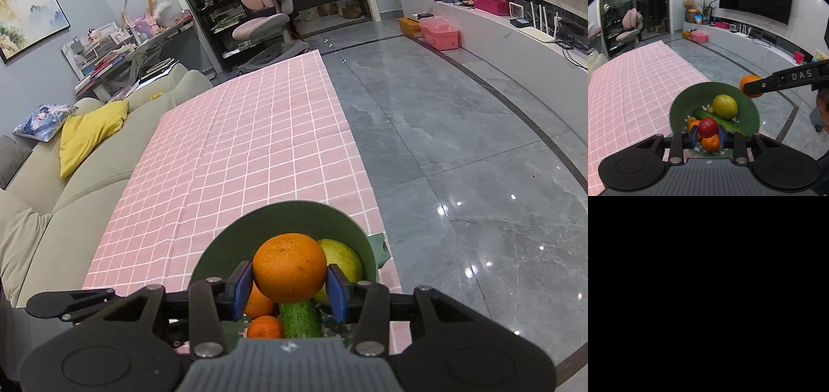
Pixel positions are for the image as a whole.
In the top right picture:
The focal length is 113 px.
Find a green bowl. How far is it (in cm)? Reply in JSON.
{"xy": [693, 96], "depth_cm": 29.4}
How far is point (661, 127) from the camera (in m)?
0.282
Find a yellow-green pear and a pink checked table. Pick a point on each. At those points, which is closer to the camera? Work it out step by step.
Yellow-green pear: at (724, 106), depth ≈ 26.2 cm
Pink checked table: at (632, 84), depth ≈ 39.6 cm
Depths: 26.2 < 39.6
Closer: yellow-green pear
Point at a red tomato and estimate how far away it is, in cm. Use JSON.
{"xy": [708, 127], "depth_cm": 13.8}
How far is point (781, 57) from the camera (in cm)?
104.6
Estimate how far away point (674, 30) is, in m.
2.385
